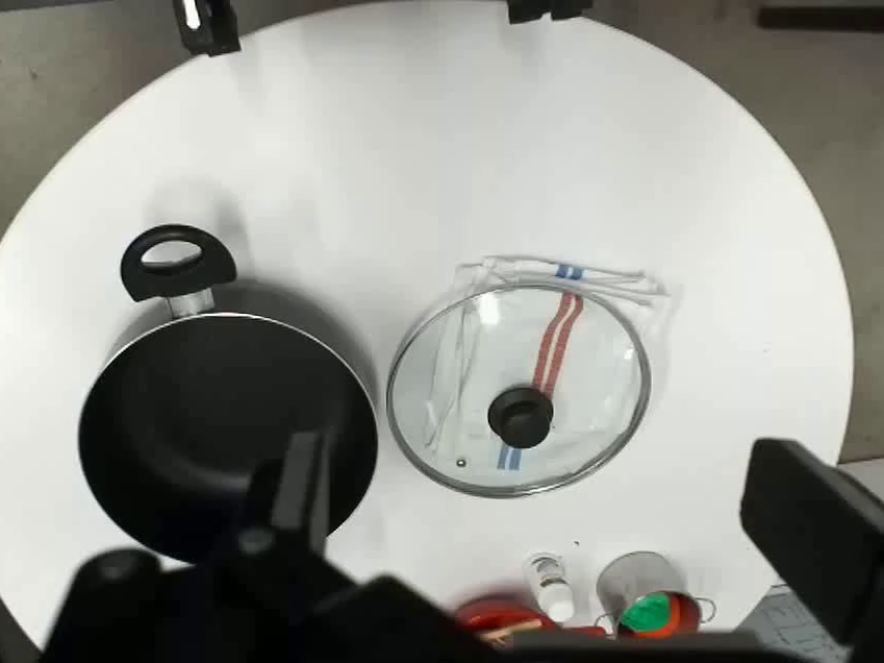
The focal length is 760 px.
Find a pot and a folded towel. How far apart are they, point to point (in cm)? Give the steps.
Pot: pixel (212, 396), depth ≈ 72.5 cm
Folded towel: pixel (487, 274), depth ≈ 69.2 cm
Gap in the image plane ≈ 28.0 cm
Depth gap = 72.5 - 69.2 = 3.3 cm
Distance = sqrt(gap in the image plane^2 + depth gap^2) = sqrt(28.0^2 + 3.3^2) = 28.2 cm
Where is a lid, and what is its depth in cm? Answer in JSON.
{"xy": [555, 344], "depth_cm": 71.2}
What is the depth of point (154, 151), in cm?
62.0
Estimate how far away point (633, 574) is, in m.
0.848
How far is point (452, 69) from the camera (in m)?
0.611
